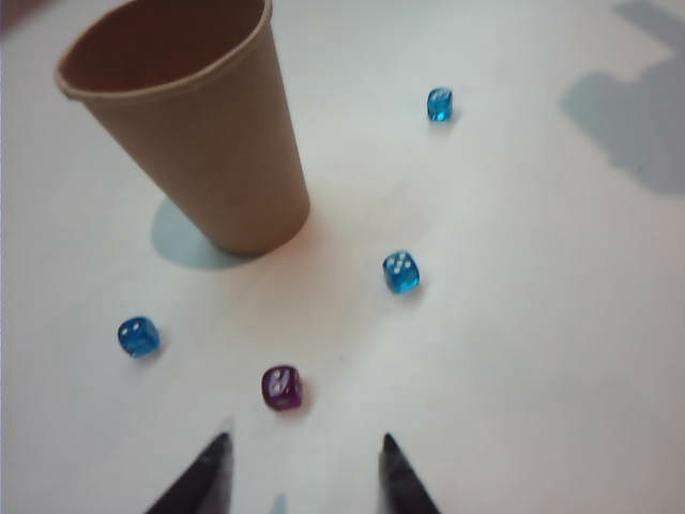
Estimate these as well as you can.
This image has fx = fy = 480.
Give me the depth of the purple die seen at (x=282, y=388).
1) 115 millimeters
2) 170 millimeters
2)
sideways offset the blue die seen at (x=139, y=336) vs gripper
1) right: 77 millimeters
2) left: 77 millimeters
2)
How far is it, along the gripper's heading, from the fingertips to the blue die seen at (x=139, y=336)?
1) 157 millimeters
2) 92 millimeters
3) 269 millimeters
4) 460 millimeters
2)
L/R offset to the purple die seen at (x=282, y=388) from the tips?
Left: 16 millimeters
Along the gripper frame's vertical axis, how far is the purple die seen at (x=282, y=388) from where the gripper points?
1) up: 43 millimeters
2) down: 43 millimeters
2)
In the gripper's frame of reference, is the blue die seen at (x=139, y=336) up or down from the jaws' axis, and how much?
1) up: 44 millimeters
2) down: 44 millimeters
2)
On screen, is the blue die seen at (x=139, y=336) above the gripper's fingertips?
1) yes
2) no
1)
